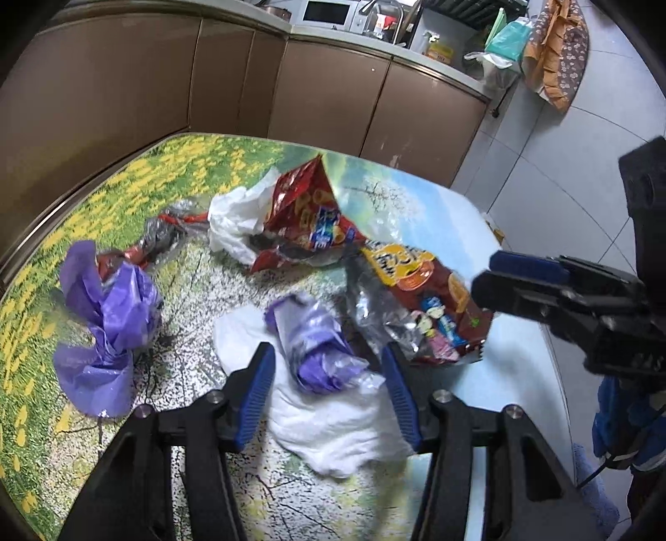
Could you check which is nearer to the camera, the spot at x=510, y=219 or the spot at x=236, y=483?
The spot at x=236, y=483
Farther one, the spot at x=383, y=342 or the spot at x=333, y=209?
The spot at x=333, y=209
how far is the spot at x=333, y=209 from the spot at x=539, y=197 in real life
I need it in centimetres.
84.1cm
Which has the larger depth value, the spot at x=141, y=362 or the spot at x=375, y=223?
The spot at x=375, y=223
Straight-line distance, the spot at x=375, y=223 to the spot at x=510, y=219 in centimetres?
80.8cm
Is the gap between the camera and the spot at x=539, y=197 smaller than 20cm? Answer yes or no.
No
